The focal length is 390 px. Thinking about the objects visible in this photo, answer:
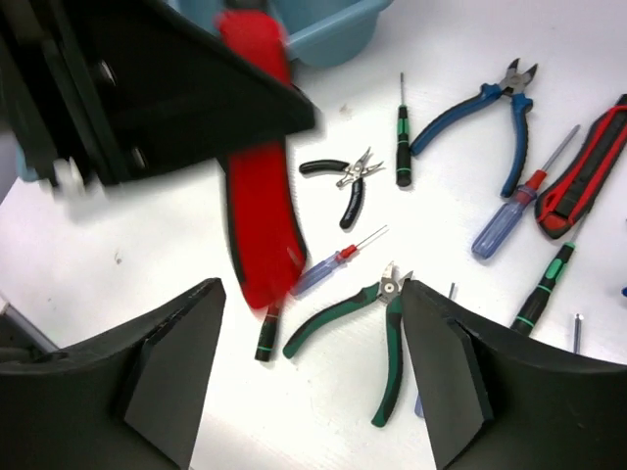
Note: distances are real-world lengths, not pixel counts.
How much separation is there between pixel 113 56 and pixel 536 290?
36.0cm

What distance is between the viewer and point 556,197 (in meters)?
0.352

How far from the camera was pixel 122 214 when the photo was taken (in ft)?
1.746

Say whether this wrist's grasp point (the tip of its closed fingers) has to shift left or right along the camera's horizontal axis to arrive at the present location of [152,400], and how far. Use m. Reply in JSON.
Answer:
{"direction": "left", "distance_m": 0.036}

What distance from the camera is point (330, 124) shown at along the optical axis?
46.8 cm

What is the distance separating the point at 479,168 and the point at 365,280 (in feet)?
0.540

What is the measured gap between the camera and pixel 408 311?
13.8cm

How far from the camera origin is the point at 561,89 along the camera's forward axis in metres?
0.393

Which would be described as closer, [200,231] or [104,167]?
[104,167]

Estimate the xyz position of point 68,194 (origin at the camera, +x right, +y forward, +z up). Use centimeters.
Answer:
(-36.5, 57.7, 5.9)

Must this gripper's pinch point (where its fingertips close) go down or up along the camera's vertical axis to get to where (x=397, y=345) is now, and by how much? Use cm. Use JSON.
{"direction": "down", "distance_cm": 8.4}

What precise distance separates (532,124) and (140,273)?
486 mm

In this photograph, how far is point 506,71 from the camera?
1.362 feet

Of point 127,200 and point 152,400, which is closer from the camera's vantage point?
point 152,400

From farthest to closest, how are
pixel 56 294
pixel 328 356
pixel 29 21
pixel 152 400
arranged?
1. pixel 56 294
2. pixel 328 356
3. pixel 29 21
4. pixel 152 400

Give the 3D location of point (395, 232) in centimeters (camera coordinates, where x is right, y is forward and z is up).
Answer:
(8.9, 40.6, 0.1)

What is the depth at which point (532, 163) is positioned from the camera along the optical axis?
0.382 meters

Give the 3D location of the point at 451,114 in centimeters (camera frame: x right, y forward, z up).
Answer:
(15.0, 40.8, 12.7)

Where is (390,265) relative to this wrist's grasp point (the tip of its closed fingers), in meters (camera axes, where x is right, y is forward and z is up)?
(0.081, 0.243, -0.012)

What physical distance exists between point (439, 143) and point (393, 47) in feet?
0.478

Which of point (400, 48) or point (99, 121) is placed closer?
point (99, 121)

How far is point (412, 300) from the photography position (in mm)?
131

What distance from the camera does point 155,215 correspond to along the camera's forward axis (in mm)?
514

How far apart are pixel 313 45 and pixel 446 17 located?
0.572ft

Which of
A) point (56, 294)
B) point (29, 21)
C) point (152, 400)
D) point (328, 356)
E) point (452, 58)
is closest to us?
point (152, 400)

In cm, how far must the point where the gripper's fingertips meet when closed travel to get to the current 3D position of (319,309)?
26.7

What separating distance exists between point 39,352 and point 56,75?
1.661 ft
